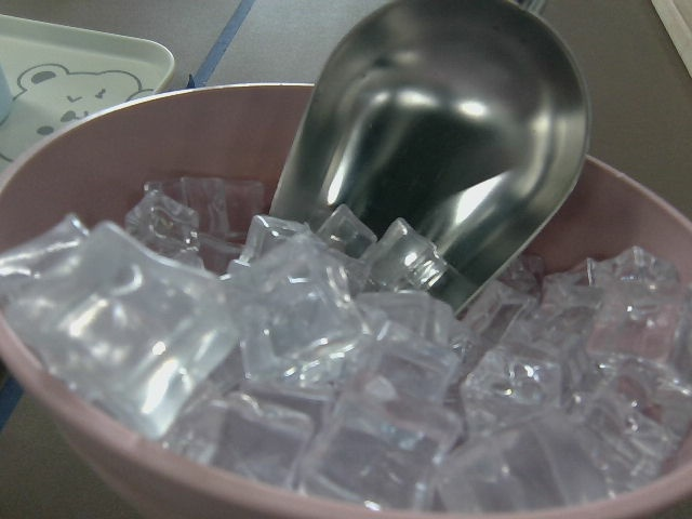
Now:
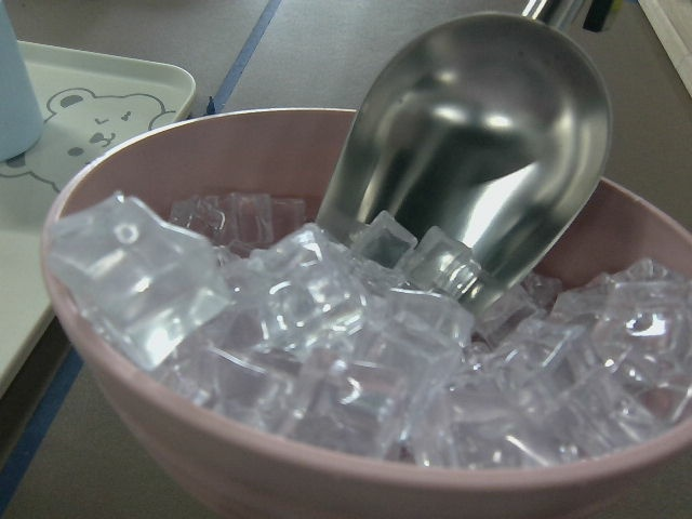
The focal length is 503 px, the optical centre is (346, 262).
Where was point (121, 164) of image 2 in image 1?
[71, 141]
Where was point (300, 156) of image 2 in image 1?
[276, 136]
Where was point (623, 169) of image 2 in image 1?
[623, 157]
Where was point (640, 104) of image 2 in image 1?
[642, 90]
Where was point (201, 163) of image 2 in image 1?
[166, 142]
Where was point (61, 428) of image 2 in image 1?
[15, 425]
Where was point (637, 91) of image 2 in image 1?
[639, 76]
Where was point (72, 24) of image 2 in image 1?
out of view
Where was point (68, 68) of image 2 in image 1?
[42, 43]
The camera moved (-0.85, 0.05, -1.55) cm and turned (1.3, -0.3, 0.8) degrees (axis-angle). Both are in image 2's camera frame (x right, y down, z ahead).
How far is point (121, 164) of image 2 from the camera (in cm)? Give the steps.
Match in image 1: (71, 141)
Lens distortion: small
Corrected for the turn = (71, 141) rotated by (-1.3, 0.3, -0.8) degrees = (74, 157)
Shift in x = 74 - 121 = -47 px
Pixels from centre = 74 - 346 = -272 px
Depth = (focal length * move right - pixels from centre * move ahead) / shift = (503 * (-0.85) - (-272) * (-1.55)) / (-47) = (-427.55 - 421.6) / (-47) = -849.15 / (-47) = 18.1 cm
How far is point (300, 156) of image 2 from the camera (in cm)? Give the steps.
Match in image 1: (276, 136)
Lens distortion: small
Corrected for the turn = (276, 136) rotated by (-1.3, 0.3, -0.8) degrees = (277, 149)
Shift in x = 277 - 300 = -23 px
Pixels from centre = 277 - 346 = -69 px
Depth = (focal length * move right - pixels from centre * move ahead) / shift = (503 * (-0.85) - (-69) * (-1.55)) / (-23) = (-427.55 - 106.95) / (-23) = -534.5 / (-23) = 23.2 cm
